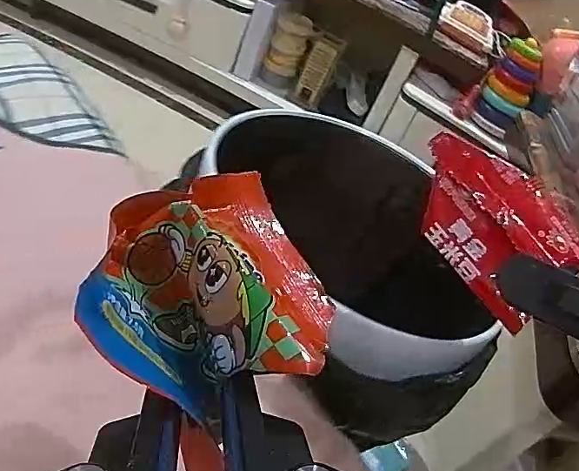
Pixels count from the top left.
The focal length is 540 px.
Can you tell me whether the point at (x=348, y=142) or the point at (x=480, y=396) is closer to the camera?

Pretty sure it's the point at (x=348, y=142).

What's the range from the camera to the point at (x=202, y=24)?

I'd say 129.3 centimeters.

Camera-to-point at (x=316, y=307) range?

I'd say 11.7 centimeters.

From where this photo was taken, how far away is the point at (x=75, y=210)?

Approximately 25.2 centimeters.

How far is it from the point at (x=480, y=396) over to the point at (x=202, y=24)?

Estimated: 108.9 centimeters.

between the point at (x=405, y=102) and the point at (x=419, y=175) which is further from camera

That would be the point at (x=405, y=102).

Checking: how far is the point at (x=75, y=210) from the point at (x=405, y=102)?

About 108.6 centimeters, straight-line.

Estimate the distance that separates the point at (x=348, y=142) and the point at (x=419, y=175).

Roughly 5.8 centimeters.

